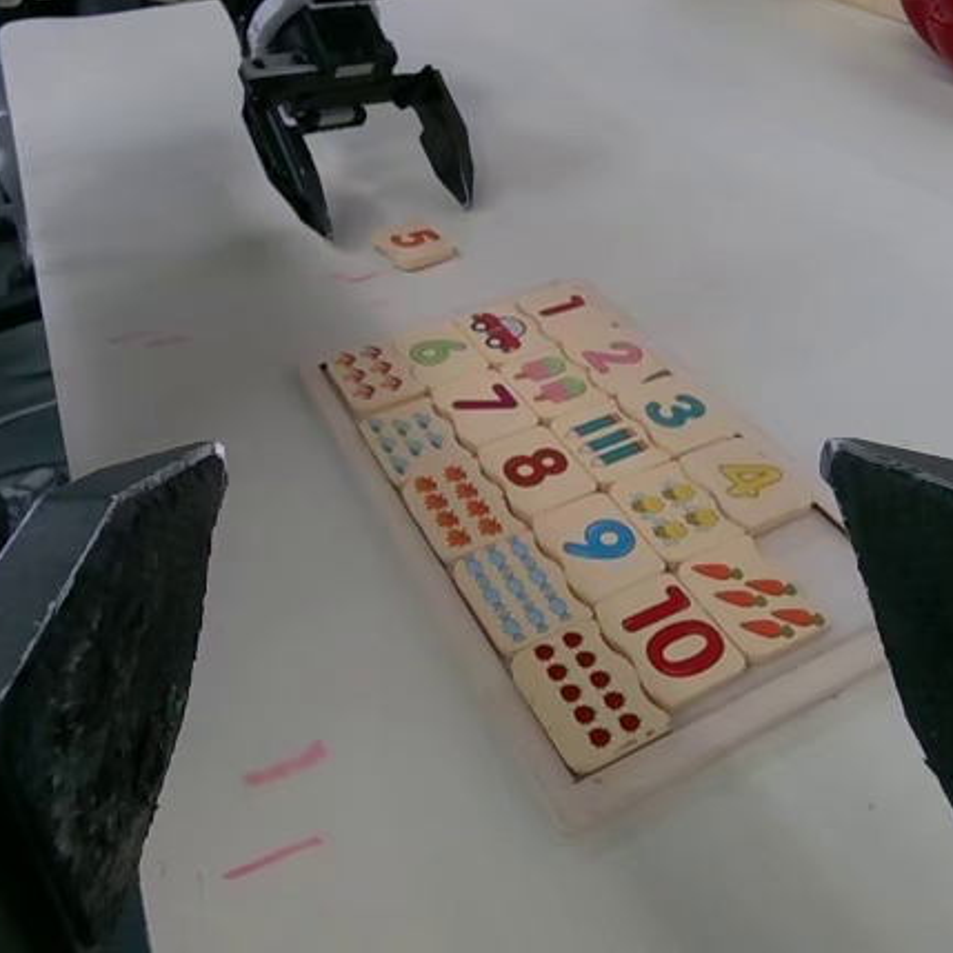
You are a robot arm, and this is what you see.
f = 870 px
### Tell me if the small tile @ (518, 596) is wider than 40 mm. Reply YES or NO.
NO

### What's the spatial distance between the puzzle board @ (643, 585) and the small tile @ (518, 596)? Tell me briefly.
Straight-line distance, the puzzle board @ (643, 585) to the small tile @ (518, 596): 35 mm.

